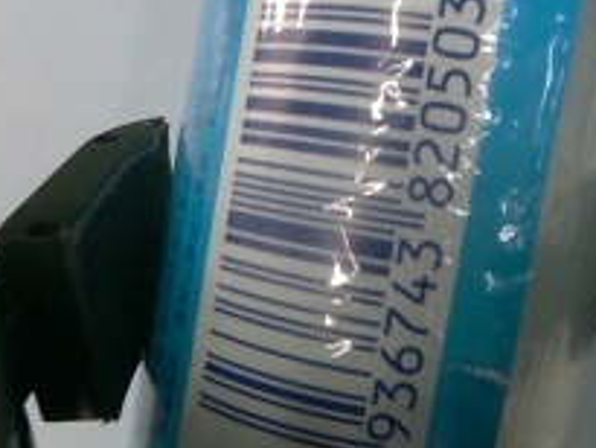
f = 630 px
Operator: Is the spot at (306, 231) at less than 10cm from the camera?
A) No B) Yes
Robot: B
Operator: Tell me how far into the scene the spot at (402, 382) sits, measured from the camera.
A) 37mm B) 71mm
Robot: B
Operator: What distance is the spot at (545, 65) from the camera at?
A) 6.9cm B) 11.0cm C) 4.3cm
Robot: A
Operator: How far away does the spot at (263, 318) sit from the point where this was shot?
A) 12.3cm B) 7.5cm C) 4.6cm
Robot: B
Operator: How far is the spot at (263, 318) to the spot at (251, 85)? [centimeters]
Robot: 2.8cm.
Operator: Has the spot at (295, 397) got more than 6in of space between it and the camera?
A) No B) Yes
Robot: A
